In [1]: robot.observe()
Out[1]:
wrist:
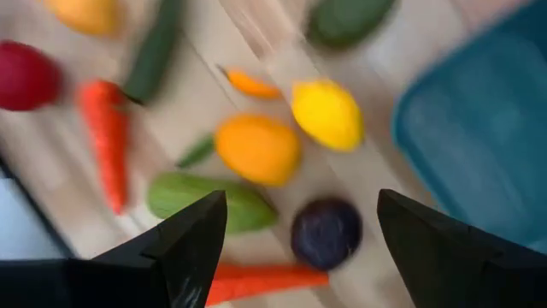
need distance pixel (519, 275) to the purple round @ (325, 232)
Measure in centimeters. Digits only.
17.6
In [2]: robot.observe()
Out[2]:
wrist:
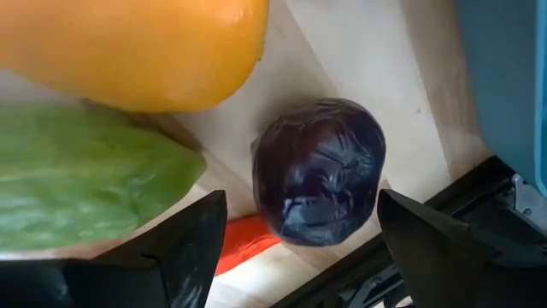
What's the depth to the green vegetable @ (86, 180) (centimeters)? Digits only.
8.9
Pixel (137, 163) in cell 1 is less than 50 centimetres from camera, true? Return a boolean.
True
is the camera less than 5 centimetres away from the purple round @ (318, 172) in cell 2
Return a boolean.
False
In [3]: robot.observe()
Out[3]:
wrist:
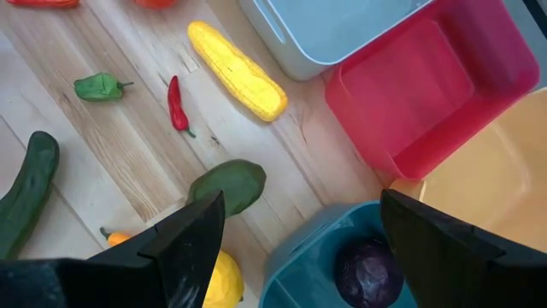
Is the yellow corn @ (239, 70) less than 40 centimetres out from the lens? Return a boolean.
True
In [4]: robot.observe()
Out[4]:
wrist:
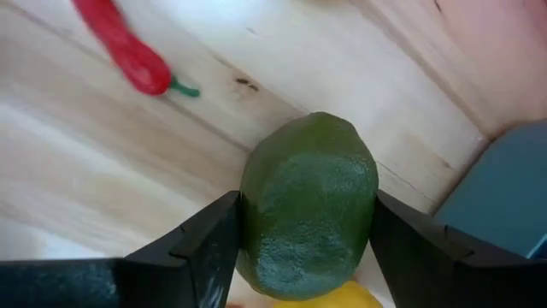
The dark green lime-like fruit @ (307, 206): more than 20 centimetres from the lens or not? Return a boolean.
False
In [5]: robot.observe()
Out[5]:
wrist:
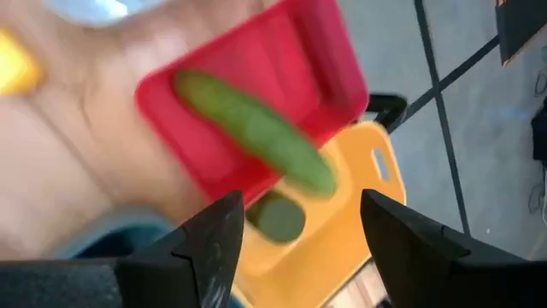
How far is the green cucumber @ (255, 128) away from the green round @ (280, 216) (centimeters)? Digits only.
11.0
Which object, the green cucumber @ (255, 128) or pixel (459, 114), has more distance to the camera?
pixel (459, 114)
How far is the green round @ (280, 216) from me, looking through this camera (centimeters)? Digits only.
28.1
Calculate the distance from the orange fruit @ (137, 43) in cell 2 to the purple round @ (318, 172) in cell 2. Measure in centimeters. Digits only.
7.2
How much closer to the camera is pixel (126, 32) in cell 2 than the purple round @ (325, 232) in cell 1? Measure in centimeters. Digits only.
16.6
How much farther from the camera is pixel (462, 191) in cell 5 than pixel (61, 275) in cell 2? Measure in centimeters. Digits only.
222.4
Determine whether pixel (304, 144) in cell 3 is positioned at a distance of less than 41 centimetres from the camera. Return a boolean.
True
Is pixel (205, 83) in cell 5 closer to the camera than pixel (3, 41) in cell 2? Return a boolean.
False
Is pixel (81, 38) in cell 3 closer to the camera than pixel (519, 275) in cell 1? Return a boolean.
False
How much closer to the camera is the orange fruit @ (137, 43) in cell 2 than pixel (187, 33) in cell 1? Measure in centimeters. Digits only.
20.3
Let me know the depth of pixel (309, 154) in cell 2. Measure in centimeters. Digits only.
10.4
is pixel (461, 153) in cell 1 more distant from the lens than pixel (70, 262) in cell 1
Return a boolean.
True
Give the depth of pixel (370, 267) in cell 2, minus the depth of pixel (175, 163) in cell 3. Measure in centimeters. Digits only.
-4.6
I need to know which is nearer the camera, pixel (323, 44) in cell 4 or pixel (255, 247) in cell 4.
pixel (255, 247) in cell 4
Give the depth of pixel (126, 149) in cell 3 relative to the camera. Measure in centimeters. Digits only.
26.8
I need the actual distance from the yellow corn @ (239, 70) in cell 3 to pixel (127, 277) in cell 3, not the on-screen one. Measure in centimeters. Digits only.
22.7
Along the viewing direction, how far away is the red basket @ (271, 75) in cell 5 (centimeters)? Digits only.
29.0
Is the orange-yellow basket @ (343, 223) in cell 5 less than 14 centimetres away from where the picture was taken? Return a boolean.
False
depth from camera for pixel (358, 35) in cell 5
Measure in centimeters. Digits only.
137.3
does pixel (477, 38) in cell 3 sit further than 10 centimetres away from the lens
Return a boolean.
True
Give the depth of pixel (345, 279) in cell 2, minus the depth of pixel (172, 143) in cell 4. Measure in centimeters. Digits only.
11.2
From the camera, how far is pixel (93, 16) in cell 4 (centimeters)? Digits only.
9.6
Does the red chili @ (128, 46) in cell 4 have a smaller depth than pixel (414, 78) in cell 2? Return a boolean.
True
